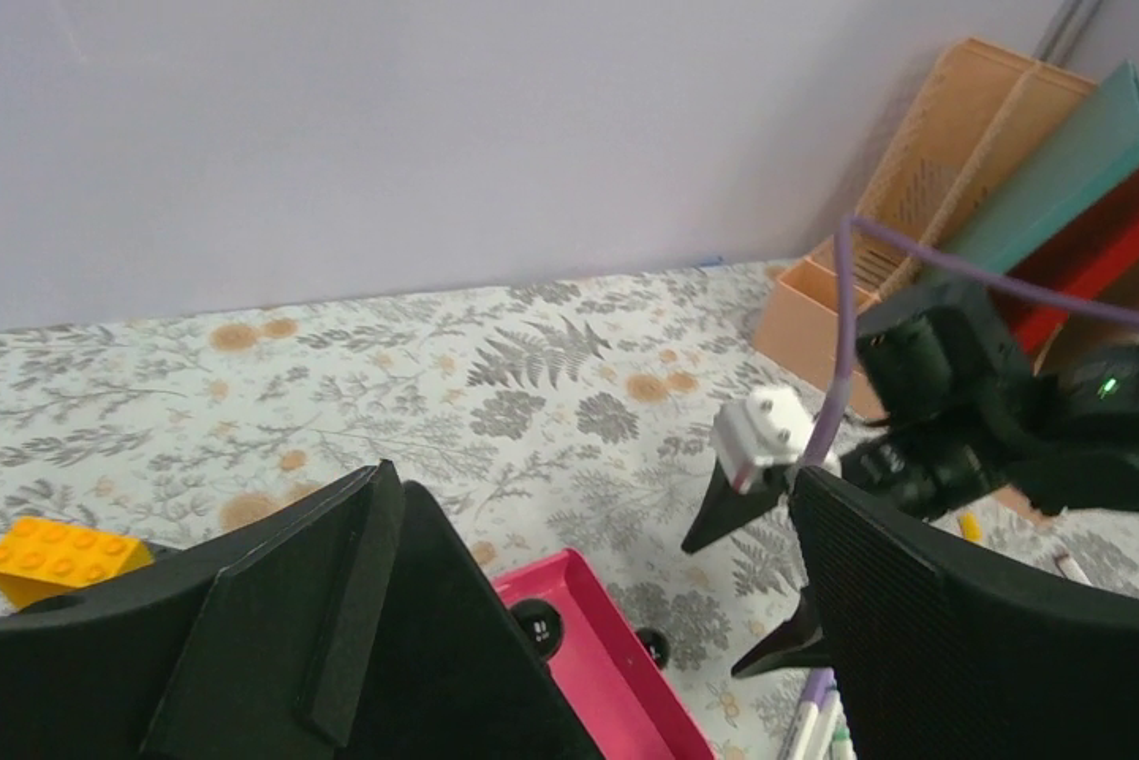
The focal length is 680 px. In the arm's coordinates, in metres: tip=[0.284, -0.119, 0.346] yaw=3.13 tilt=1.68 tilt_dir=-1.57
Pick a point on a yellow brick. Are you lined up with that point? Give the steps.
Yellow brick: at (64, 554)
Going straight down, the gripper lands at: (531, 730)
Error right in the image ≈ -0.243 m
Error up in the image ≈ 0.096 m
Image right, in the arm's axes = (cos(yaw), sin(yaw)) = (cos(3.13), sin(3.13)) = (-1.000, 0.012)
Image up, in the arm's axes = (-sin(yaw), cos(yaw)) = (-0.012, -1.000)
Move = error right * image right + error up * image up = -0.243 * (-1.000, 0.012) + 0.096 * (-0.012, -1.000) = (0.242, -0.099) m
Goal = tip + move = (0.284, -0.119) + (0.242, -0.099) = (0.526, -0.218) m
Length of the move = sqrt(0.242^2 + (-0.099)^2) = 0.261 m
Lined up (within 0.02 m)? 0.261 >= 0.02, so no
